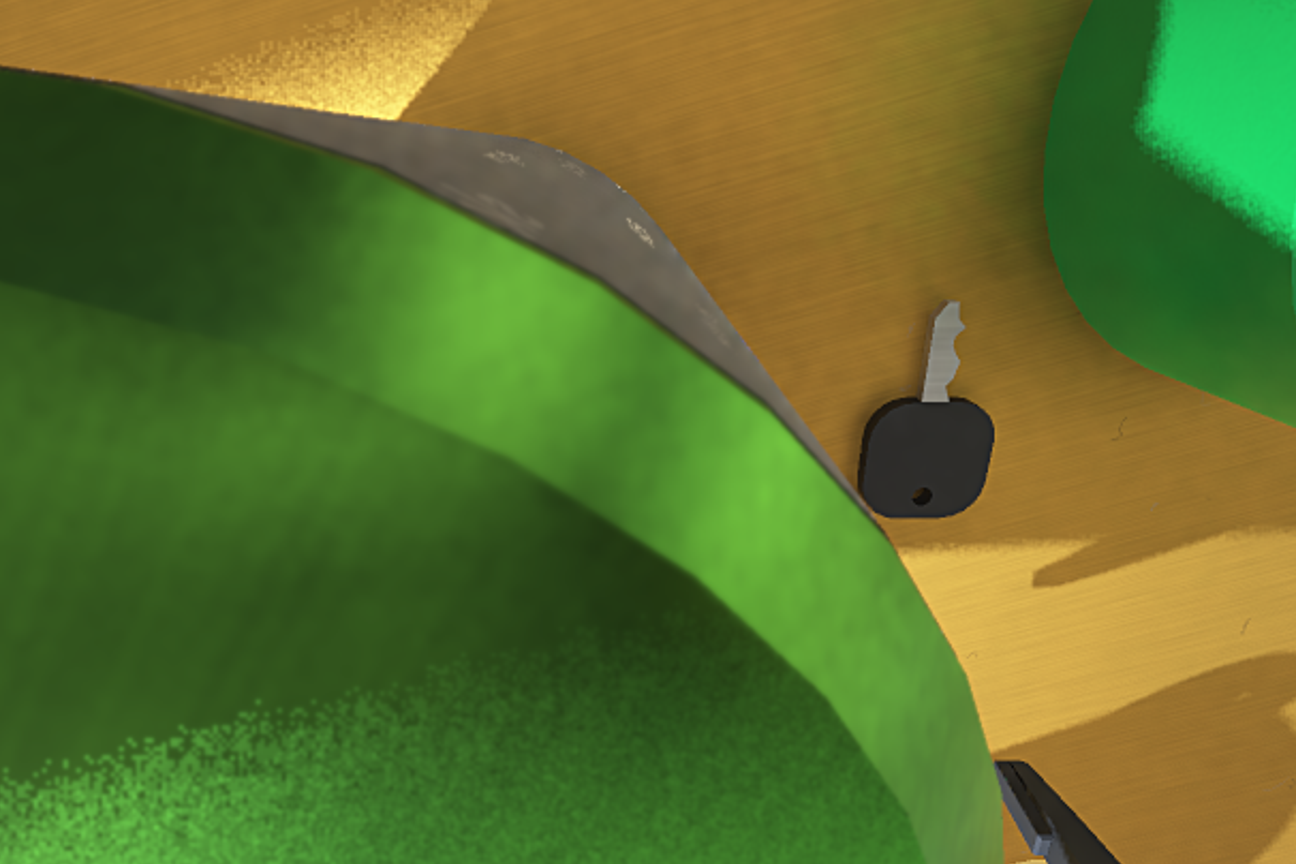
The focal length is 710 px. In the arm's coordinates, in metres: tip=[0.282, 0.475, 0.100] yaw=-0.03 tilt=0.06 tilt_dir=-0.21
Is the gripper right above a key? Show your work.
Key: at (927, 437)
Where the gripper would land: (686, 642)
Offset right in the image: about 0.045 m
Offset up in the image: about 0.048 m
Image right, in the arm's axes = (cos(yaw), sin(yaw)) = (cos(-0.03), sin(-0.03)) = (1.000, -0.030)
Image up, in the arm's axes = (-sin(yaw), cos(yaw)) = (0.030, 1.000)
Move = offset right * image right + offset up * image up = 0.045 * (1.000, -0.030) + 0.048 * (0.030, 1.000) = (0.046, 0.047) m
Target = tip + move = (0.282, 0.475) + (0.046, 0.047) = (0.328, 0.522) m
Length of the move = sqrt(0.046^2 + 0.047^2) = 0.066 m
Lined up (within 0.02 m)? 0.066 >= 0.02, so no
